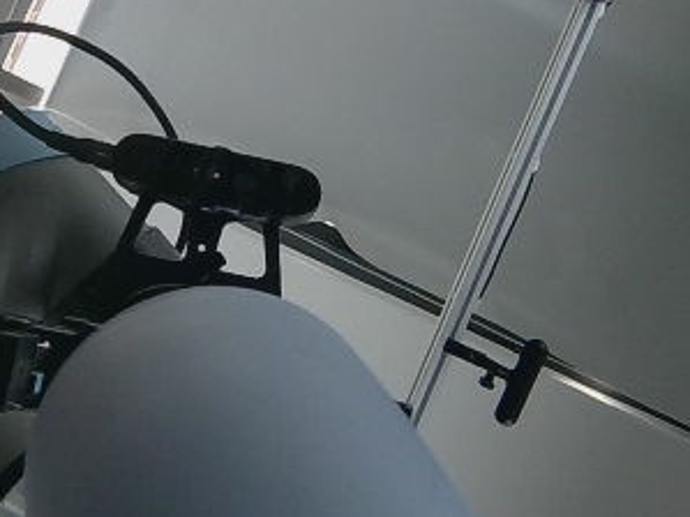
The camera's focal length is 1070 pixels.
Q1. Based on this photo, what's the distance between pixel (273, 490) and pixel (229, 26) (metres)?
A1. 2.66 m

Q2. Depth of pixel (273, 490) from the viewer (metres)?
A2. 0.13 m

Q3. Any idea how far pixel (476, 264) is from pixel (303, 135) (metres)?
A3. 1.38 m

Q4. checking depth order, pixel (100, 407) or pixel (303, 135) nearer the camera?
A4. pixel (100, 407)

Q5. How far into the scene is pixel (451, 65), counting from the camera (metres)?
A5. 2.85 m

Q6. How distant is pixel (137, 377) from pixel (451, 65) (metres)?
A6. 2.76 m

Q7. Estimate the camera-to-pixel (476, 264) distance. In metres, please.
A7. 1.47 m

